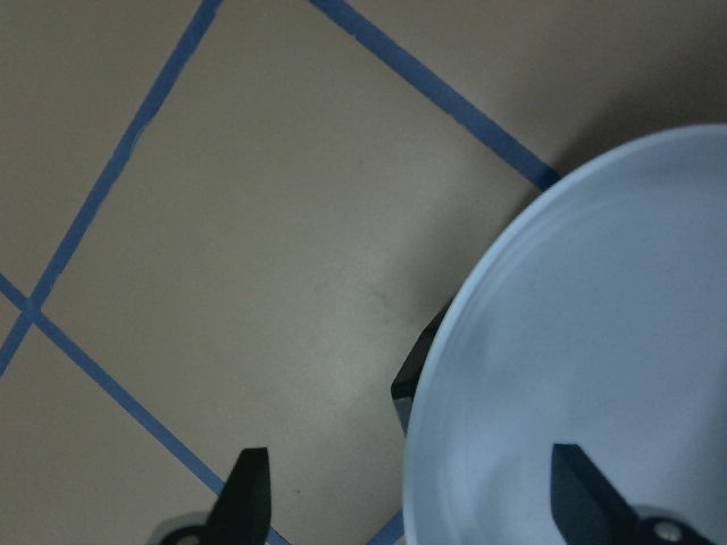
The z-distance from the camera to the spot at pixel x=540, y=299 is 19.1cm.
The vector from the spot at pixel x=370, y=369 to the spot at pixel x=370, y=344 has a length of 1.3cm.
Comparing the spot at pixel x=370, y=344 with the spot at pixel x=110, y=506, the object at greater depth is the spot at pixel x=110, y=506.
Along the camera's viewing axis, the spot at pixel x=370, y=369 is 26.3cm out.
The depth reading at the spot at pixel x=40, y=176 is 29.3cm.
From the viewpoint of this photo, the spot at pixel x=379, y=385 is 26.3cm away.
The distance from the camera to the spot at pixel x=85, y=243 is 29.3cm.
